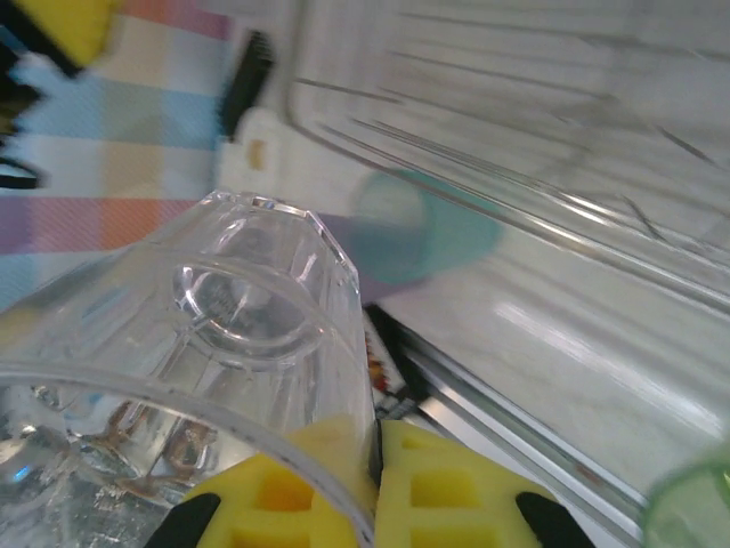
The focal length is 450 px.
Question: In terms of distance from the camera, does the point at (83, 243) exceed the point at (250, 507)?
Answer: Yes

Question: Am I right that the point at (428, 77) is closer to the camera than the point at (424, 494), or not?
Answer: No

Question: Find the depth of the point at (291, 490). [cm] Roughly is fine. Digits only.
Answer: 7

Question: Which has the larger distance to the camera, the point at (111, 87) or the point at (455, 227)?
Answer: point at (111, 87)

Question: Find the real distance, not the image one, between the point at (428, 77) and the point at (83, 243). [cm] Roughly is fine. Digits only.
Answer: 59

